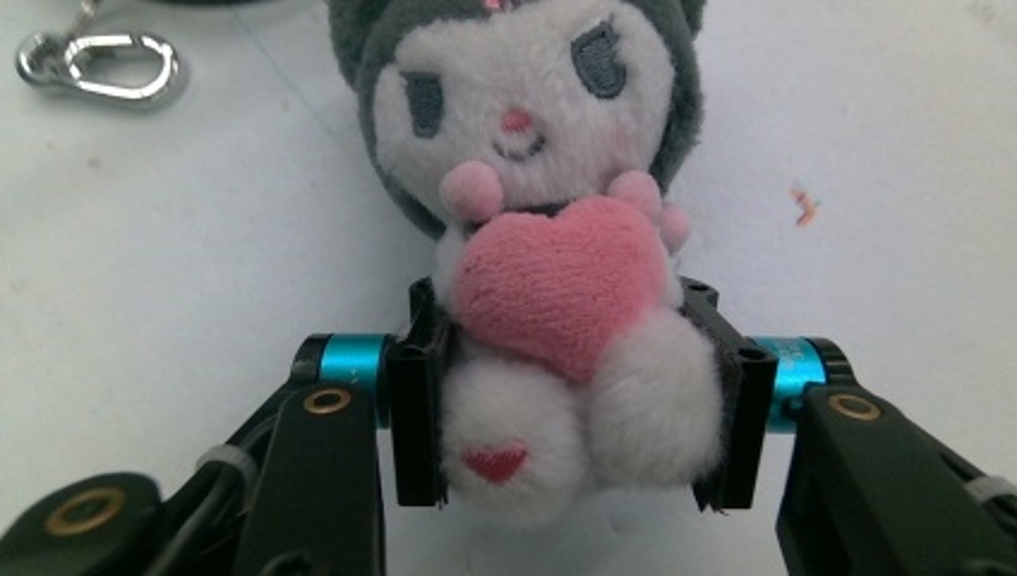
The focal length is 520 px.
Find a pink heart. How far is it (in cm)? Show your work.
Pixel: (560, 279)
Endpoints: (472, 238), (644, 311)
Size in pixels = √((644 − 472)² + (311 − 238)²) = 187 px
Actual size ≈ 2.7 cm
Distance from the camera = focal length × actual size / size in pixels = 520 × 2.7 / 187 = 7.5 cm
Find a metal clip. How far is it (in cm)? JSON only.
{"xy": [58, 56], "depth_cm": 16.0}
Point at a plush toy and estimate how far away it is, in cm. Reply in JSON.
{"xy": [531, 102], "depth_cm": 7.9}
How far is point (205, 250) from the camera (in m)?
0.145
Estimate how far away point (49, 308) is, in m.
0.142
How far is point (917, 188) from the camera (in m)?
0.144
